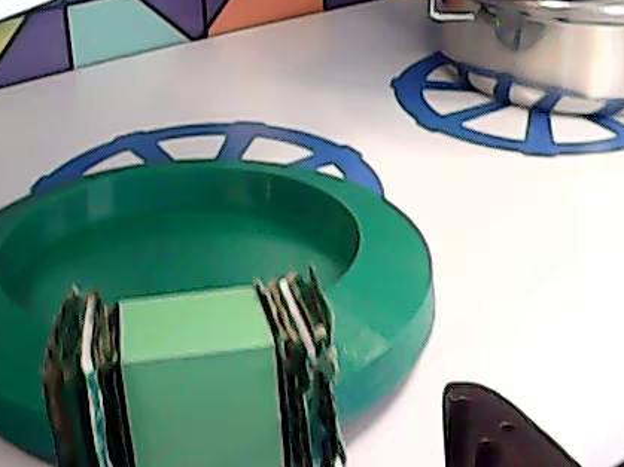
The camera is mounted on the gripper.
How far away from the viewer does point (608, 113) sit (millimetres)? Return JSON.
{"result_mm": 317}
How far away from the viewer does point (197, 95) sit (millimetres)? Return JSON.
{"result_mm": 356}
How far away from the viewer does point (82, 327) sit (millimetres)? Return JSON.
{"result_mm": 136}
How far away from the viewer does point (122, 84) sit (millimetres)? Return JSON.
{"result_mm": 368}
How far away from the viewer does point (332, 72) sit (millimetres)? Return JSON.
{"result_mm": 372}
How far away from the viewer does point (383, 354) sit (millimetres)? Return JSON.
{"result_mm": 184}
